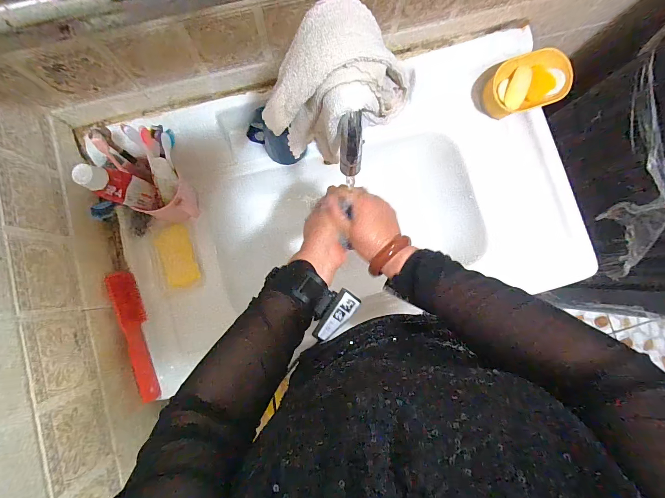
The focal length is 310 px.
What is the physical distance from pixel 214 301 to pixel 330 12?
1.553 ft

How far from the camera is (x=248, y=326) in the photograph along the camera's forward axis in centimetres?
34.2

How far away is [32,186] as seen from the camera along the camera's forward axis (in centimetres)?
39.4

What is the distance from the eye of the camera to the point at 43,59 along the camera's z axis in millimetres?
369

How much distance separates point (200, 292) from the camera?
551 millimetres

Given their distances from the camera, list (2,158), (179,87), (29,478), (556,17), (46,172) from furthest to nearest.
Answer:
1. (556,17)
2. (179,87)
3. (46,172)
4. (2,158)
5. (29,478)

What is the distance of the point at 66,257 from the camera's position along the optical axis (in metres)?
0.417

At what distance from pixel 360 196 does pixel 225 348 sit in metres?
0.237

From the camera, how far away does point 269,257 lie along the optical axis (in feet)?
2.035

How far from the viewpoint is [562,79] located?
0.545 meters

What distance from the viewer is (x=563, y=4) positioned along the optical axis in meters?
0.526

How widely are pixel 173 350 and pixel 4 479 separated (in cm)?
24.2

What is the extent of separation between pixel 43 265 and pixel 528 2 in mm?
805

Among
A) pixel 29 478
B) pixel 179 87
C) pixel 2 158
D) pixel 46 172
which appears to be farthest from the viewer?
pixel 179 87

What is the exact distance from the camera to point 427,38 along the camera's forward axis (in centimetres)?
52.1

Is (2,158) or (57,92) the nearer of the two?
(2,158)

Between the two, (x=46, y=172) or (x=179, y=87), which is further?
(x=179, y=87)

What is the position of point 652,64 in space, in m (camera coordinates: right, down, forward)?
(0.564, -0.325, 0.543)

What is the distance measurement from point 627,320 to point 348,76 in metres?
1.650

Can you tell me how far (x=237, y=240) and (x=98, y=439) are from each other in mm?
344

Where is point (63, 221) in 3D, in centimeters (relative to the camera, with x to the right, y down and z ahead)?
(-37.4, -3.8, 42.8)

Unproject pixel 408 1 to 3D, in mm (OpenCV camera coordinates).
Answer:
(107, -352, 438)

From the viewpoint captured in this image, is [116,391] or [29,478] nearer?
[29,478]
